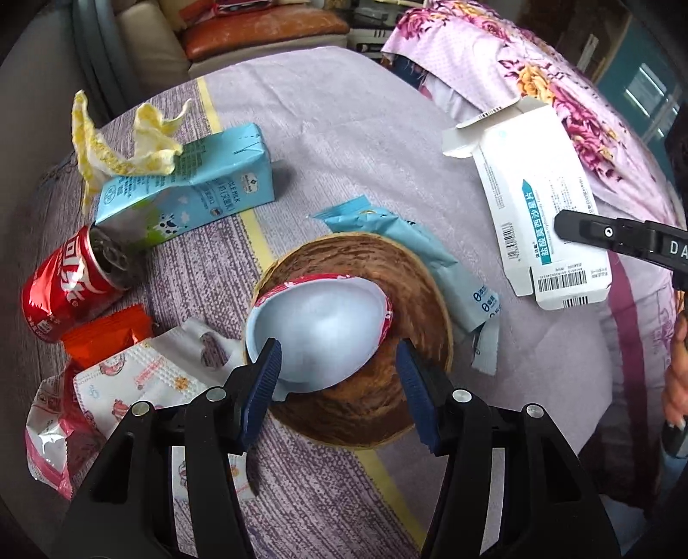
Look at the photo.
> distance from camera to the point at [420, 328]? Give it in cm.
It's about 12.3 centimetres away.
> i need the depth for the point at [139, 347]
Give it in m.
It's roughly 0.101 metres from the lens.
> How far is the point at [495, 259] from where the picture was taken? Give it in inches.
7.0 inches, roughly.
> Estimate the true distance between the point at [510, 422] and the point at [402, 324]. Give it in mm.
About 74 millimetres, straight-line.
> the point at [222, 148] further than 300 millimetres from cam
No.
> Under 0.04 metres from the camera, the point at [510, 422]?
No.
